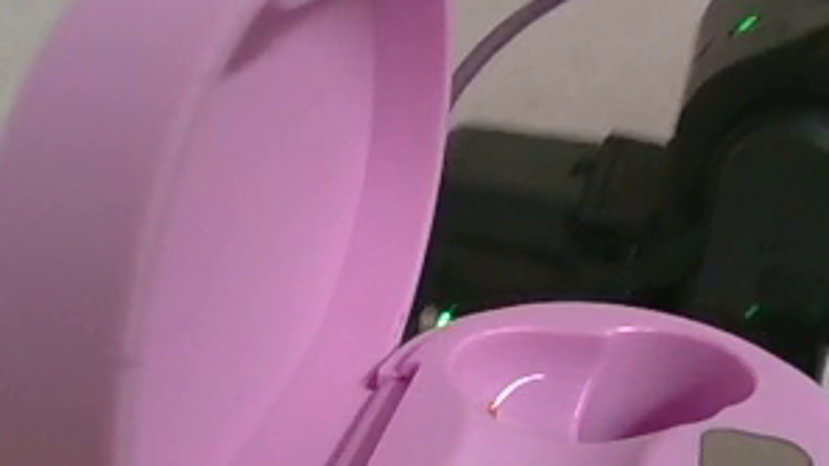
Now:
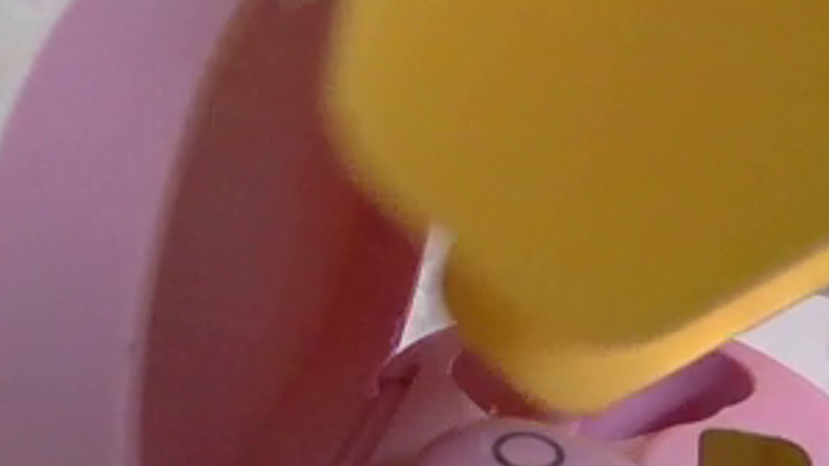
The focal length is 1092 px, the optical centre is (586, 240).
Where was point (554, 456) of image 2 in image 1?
moved
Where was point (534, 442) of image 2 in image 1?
moved
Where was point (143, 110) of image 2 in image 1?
moved
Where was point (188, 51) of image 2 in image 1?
moved
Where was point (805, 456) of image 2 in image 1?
on the gripper
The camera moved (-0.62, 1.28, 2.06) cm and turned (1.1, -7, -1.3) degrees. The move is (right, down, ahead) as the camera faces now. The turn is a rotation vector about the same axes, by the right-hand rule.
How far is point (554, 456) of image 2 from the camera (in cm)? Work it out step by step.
In image 1: it moved, so can't triangulate
Estimated depth ≈ 6.3 cm
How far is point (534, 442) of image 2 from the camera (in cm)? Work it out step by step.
In image 1: it moved, so can't triangulate
Estimated depth ≈ 6.5 cm
